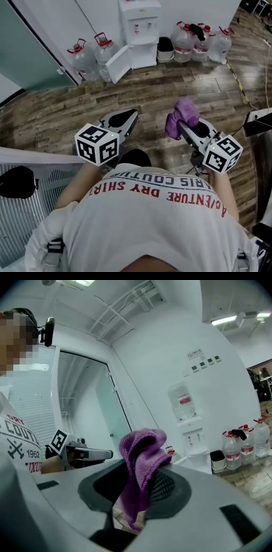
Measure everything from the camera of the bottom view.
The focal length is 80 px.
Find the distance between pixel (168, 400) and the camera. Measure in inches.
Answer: 43.7
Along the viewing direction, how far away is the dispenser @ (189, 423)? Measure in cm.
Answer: 77.8
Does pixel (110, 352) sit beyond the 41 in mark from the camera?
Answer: yes
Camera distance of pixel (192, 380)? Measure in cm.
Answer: 88.7
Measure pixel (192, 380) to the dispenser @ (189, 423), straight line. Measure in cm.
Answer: 60.1
